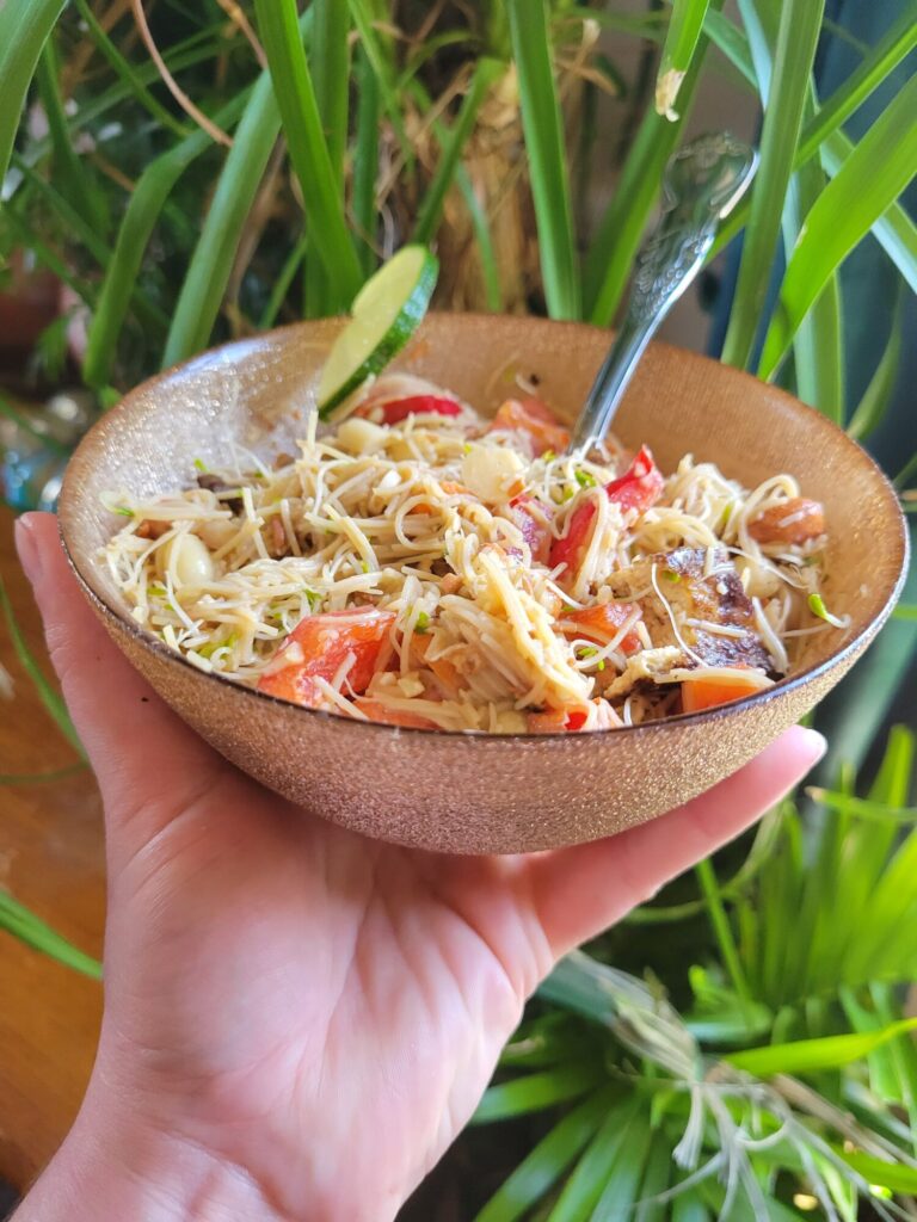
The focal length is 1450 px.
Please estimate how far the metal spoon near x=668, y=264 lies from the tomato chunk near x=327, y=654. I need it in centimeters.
Approx. 12.2 cm

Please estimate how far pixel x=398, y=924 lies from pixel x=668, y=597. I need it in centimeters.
Approx. 9.3 cm

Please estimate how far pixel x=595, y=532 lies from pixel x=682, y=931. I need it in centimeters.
Approx. 16.7 cm

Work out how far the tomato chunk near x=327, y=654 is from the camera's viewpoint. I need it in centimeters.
Approx. 24.9 cm

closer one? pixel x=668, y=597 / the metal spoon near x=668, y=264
Pixel x=668, y=597

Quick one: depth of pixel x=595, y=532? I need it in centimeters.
Approx. 27.5 cm

